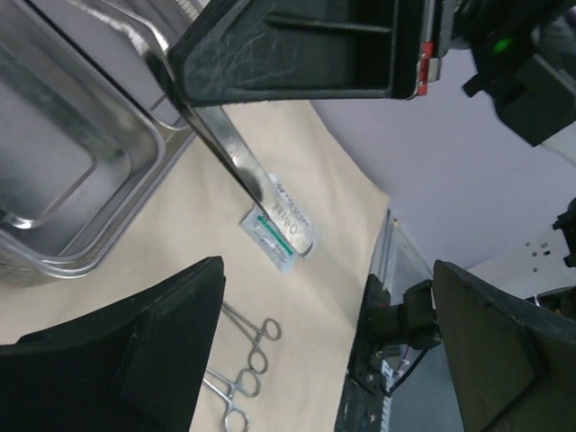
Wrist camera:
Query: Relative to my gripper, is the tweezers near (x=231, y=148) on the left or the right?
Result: left
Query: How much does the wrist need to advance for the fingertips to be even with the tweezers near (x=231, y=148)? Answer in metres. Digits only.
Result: 0.018
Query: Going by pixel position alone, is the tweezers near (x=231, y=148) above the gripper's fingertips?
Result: yes
